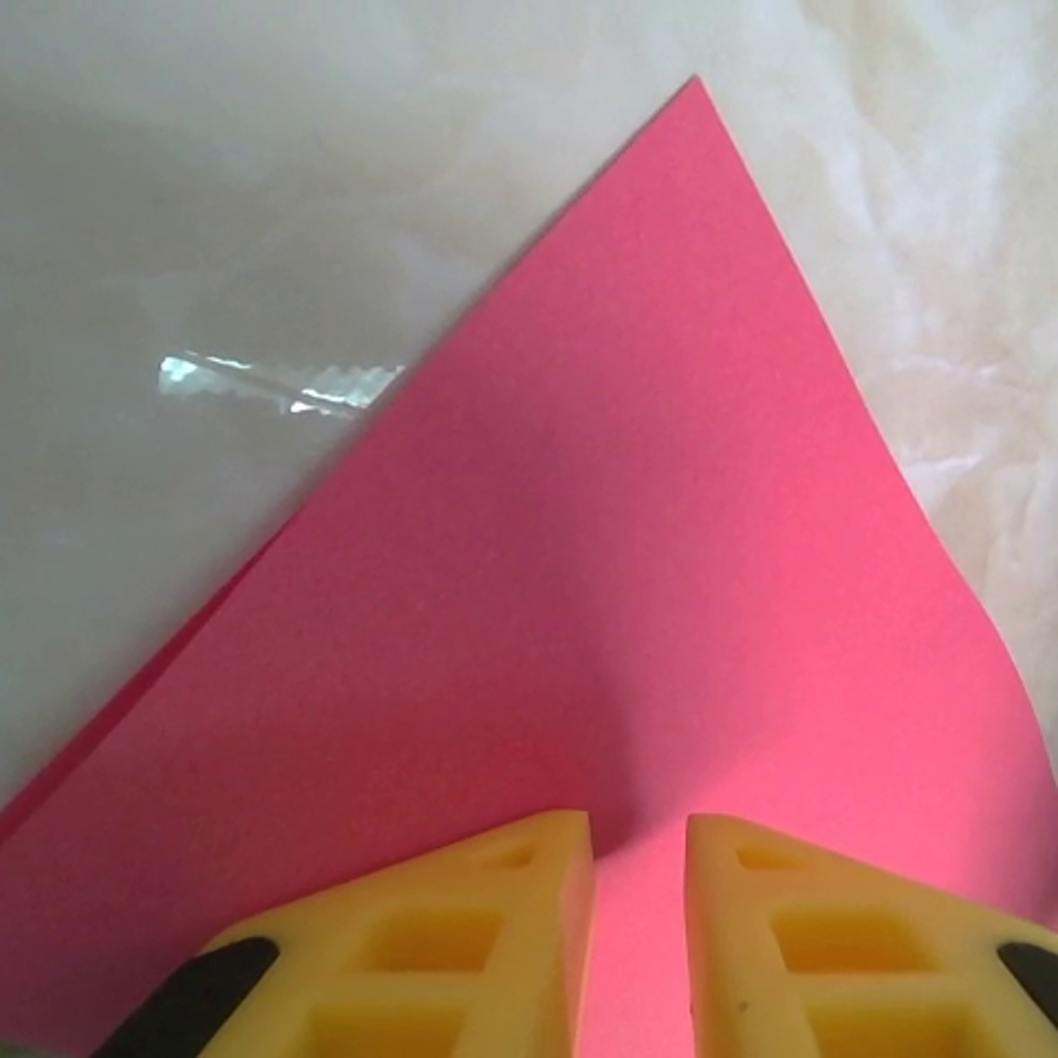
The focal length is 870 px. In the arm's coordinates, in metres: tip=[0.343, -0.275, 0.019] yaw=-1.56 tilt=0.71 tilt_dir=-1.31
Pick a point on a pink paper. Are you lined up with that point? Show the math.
Pink paper: at (622, 571)
Where the gripper would land if lowered straight down: (606, 830)
Error right in the image ≈ 0.002 m
Error up in the image ≈ 0.030 m
Image right, in the arm's axes = (cos(yaw), sin(yaw)) = (cos(-1.56), sin(-1.56)) = (0.011, -1.000)
Image up, in the arm's axes = (-sin(yaw), cos(yaw)) = (1.000, 0.011)
Move = error right × image right + error up × image up = 0.002 × (0.011, -1.000) + 0.030 × (1.000, 0.011) = (0.030, -0.002) m
Goal = tip + move = (0.343, -0.275) + (0.030, -0.002) = (0.373, -0.277) m
Distance to move = √(0.030² + (-0.002)²) = 0.030 m
Lined up (within 0.02 m)? 0.030 ≥ 0.02, so no
